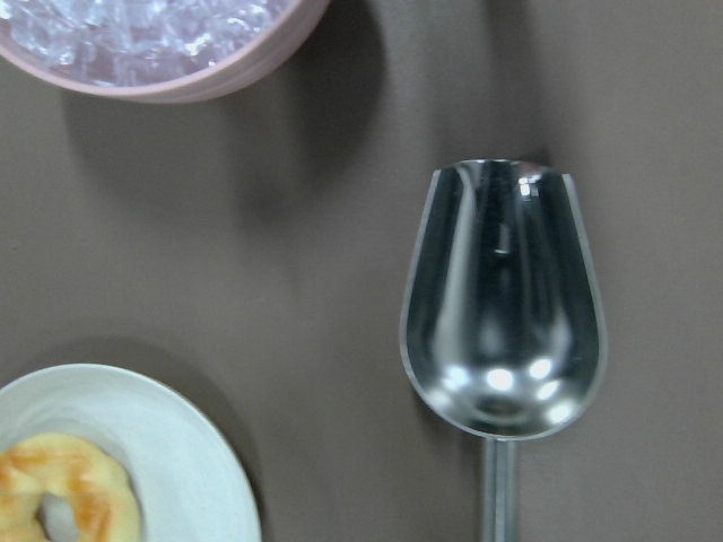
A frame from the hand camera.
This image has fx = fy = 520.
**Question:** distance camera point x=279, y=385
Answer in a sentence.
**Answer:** I'd say 12.3 inches.

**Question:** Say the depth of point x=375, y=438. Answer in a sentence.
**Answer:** I'd say 12.0 inches.

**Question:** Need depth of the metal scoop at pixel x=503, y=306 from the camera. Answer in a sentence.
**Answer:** That's 10.4 inches.

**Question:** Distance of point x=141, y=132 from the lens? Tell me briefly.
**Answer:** 12.7 inches from the camera.

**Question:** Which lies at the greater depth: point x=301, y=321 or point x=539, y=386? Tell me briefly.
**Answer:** Probably point x=301, y=321.

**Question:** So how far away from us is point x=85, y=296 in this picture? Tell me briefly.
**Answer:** Maybe 12.9 inches.

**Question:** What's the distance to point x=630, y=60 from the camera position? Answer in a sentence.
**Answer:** It's roughly 11.2 inches from the lens.

